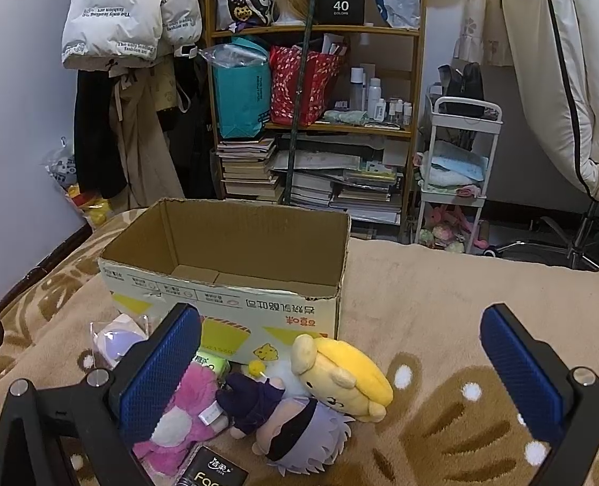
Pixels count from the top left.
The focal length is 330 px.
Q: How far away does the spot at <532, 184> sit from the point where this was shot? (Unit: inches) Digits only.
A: 45.0
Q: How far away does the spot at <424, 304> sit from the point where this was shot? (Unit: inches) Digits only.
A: 15.3
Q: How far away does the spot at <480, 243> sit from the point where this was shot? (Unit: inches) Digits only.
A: 42.5
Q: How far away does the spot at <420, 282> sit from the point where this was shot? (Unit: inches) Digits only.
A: 16.7
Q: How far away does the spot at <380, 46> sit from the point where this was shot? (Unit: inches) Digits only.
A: 40.3
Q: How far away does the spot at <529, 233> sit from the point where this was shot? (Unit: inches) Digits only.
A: 44.2
